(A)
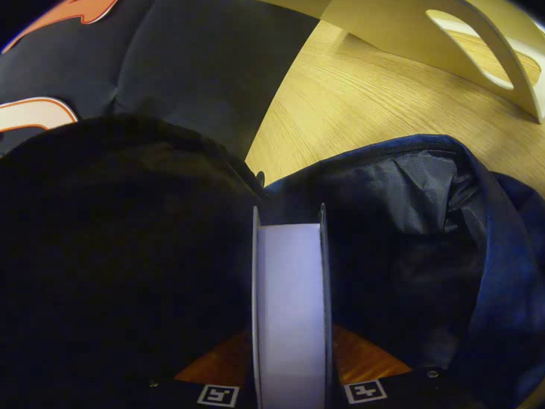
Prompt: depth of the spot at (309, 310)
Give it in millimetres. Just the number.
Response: 107

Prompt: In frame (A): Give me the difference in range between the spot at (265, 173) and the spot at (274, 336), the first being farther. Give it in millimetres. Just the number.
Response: 376

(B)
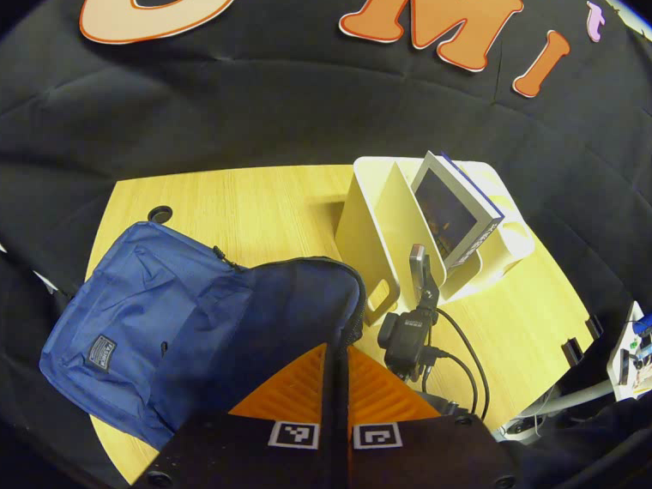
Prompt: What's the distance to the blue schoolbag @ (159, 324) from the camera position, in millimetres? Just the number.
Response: 272

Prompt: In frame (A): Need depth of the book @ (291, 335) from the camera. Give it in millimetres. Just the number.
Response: 101

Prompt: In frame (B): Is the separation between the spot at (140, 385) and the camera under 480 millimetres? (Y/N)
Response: Y

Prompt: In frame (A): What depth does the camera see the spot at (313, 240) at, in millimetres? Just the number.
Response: 126

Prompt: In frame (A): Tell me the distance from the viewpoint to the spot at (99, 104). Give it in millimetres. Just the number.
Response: 295

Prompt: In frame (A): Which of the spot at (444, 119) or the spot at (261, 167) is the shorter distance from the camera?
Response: spot at (444, 119)

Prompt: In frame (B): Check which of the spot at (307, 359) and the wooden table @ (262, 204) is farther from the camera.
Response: wooden table @ (262, 204)

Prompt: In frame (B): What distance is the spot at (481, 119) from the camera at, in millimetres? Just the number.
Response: 600

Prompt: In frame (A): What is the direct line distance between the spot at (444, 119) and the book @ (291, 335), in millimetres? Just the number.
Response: 212

